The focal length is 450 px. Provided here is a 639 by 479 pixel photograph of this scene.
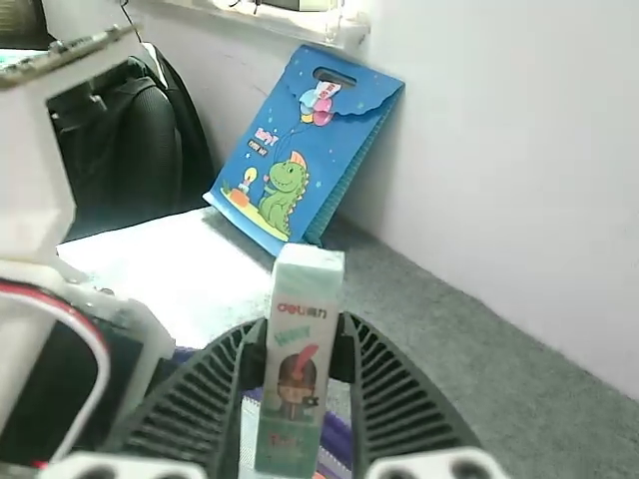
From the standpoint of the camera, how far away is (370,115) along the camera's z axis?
1.884 ft

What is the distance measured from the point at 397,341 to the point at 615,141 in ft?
0.889

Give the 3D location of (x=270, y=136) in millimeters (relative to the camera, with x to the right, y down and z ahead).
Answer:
(-86, -153, 662)

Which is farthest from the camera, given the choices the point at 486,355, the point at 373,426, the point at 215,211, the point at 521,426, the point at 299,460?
the point at 215,211

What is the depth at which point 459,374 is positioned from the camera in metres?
0.432

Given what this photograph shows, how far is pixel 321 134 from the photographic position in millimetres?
609

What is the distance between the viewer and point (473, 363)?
445 millimetres

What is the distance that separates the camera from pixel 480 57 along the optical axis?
47.0cm

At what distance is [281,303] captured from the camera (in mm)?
117

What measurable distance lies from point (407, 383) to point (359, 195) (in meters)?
0.585

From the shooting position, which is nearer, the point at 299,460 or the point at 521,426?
the point at 299,460

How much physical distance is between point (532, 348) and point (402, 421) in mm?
437

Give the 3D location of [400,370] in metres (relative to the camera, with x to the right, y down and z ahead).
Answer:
(0.016, 0.029, 0.101)

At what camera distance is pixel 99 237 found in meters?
0.579

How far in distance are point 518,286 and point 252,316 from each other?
0.989ft

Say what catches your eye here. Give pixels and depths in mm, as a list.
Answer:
- blue dinosaur gift bag (301,150): 624 mm
- upright pale green eraser (297,370): 121 mm
- white wall (519,150): 466 mm

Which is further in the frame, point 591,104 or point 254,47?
point 254,47

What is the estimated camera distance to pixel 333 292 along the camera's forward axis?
0.116 metres
